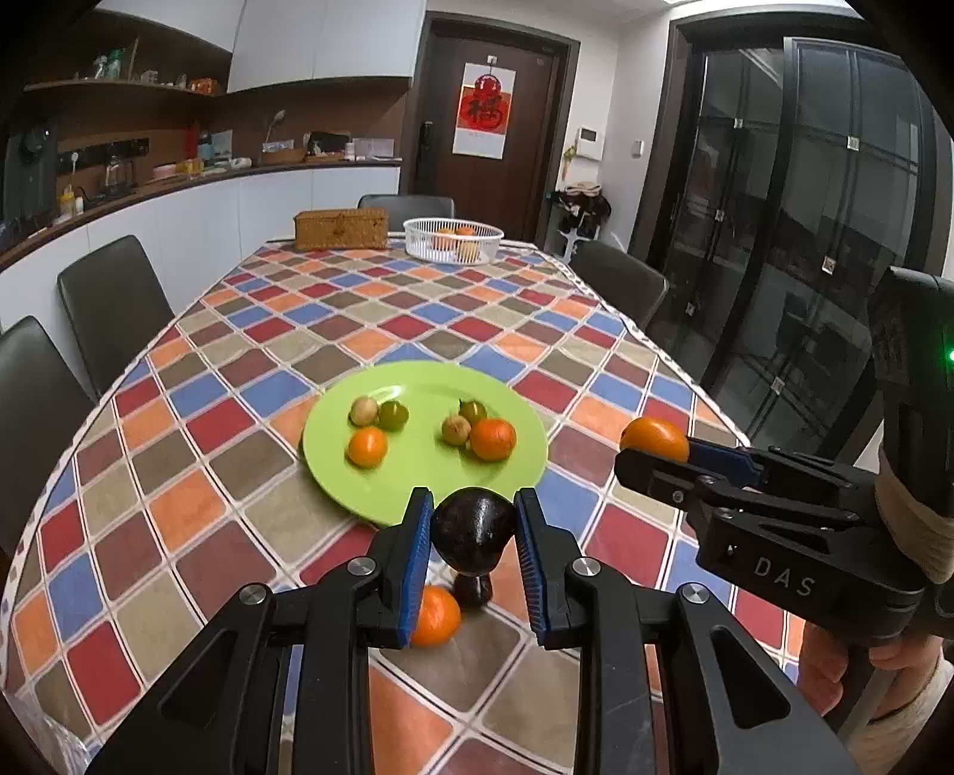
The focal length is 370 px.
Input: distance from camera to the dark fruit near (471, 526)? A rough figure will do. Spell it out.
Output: Ten centimetres
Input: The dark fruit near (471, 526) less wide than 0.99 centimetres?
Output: Nope
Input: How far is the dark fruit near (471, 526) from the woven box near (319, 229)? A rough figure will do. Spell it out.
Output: Ninety-five centimetres
